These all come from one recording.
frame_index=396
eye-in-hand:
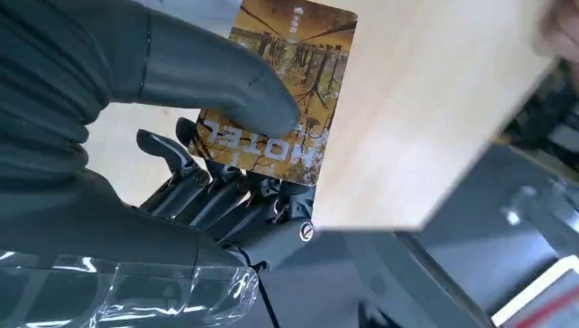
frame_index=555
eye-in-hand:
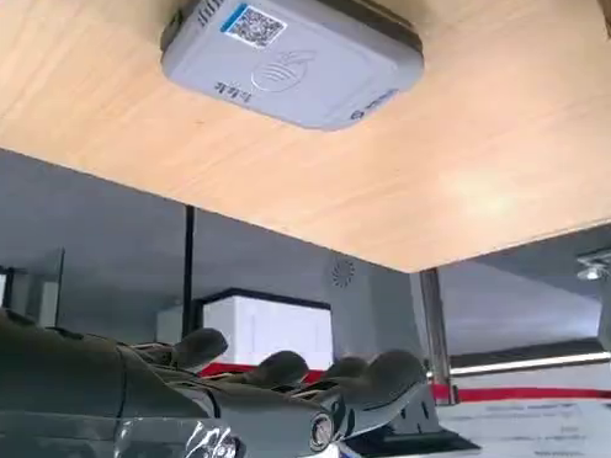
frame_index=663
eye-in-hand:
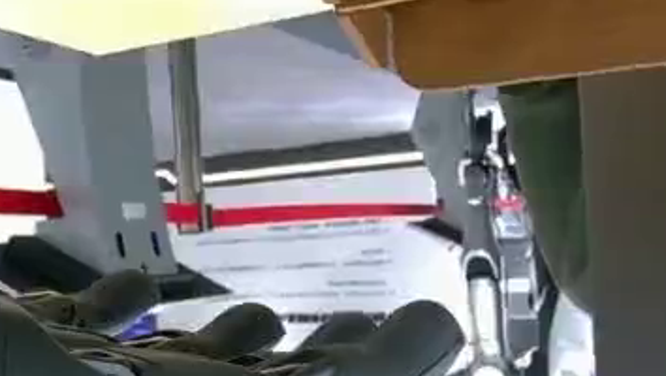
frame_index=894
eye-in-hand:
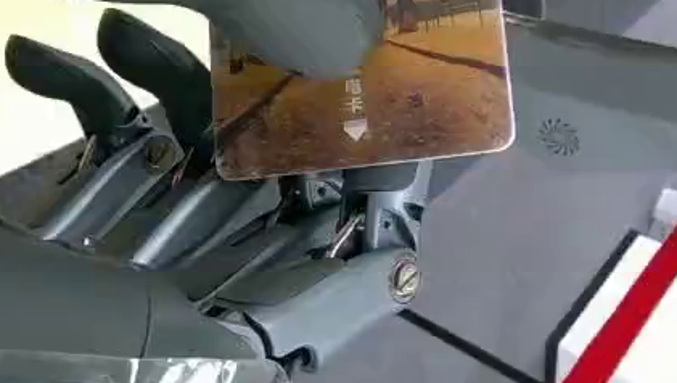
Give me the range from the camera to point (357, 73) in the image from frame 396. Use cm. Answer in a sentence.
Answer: Point (357, 73) in the image from frame 396 has a depth from the camera of 24.5 cm.
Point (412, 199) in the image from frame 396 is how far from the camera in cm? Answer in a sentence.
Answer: From the lens, point (412, 199) in the image from frame 396 is about 39.1 cm away.
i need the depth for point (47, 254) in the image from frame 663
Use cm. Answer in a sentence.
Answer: Relative to the camera, point (47, 254) in the image from frame 663 sits at a depth of 145.7 cm.
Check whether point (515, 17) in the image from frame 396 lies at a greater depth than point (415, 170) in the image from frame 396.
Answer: Nope
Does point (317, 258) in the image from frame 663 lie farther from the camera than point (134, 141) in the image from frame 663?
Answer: Yep
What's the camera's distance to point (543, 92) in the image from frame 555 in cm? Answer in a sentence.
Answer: Point (543, 92) in the image from frame 555 sits 35.7 cm from the camera.
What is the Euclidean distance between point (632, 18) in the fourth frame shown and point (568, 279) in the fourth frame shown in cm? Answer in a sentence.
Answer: The straight-line distance between point (632, 18) in the fourth frame shown and point (568, 279) in the fourth frame shown is 127.1 cm.
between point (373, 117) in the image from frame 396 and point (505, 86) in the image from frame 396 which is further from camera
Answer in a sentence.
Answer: Measured from the camera, the farther of point (373, 117) in the image from frame 396 and point (505, 86) in the image from frame 396 is point (505, 86) in the image from frame 396.
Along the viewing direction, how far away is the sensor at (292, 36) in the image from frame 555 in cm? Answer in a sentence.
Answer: The depth of the sensor at (292, 36) in the image from frame 555 is 25.5 cm.
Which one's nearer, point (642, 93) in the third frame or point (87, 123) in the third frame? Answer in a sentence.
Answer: When point (642, 93) in the third frame and point (87, 123) in the third frame are compared by distance to the camera, the closer is point (642, 93) in the third frame.
